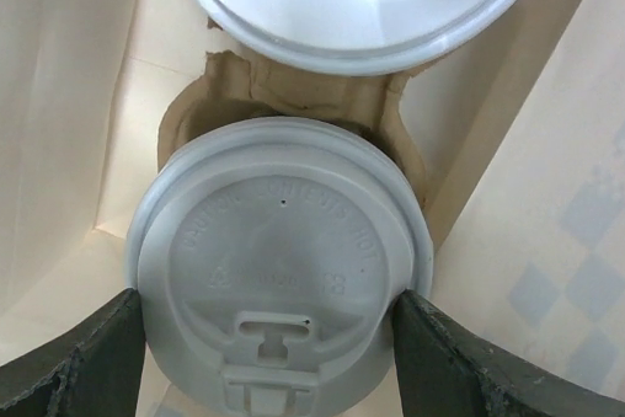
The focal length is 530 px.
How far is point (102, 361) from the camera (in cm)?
10.6
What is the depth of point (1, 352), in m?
0.18
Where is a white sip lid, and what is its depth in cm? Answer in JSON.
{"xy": [282, 242], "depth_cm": 13.5}
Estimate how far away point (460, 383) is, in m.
0.10
